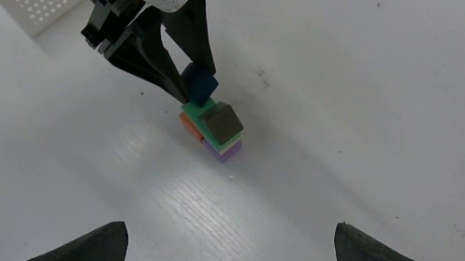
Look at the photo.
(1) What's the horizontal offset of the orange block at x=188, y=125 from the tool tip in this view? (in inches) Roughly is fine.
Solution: 2 inches left.
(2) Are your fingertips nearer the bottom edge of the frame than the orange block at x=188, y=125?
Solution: Yes.
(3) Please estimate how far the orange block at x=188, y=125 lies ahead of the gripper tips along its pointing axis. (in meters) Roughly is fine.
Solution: 0.21 meters.
